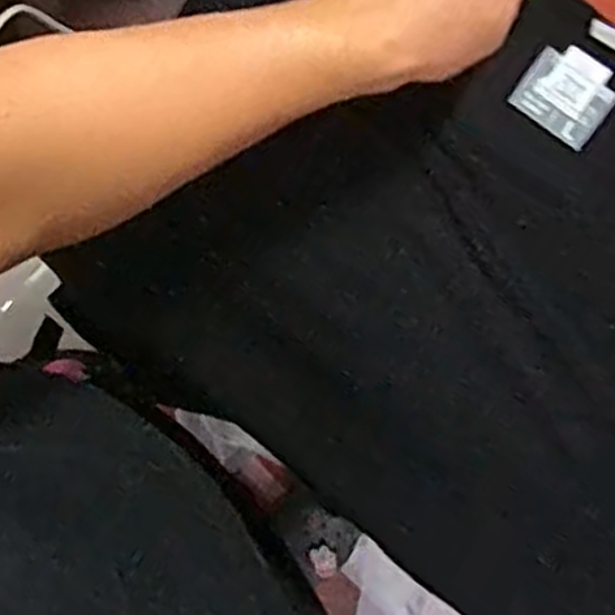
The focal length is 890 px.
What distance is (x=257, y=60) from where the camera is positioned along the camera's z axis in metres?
0.364

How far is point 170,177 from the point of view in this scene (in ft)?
1.215

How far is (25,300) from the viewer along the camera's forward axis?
0.865m

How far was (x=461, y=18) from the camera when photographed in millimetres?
426
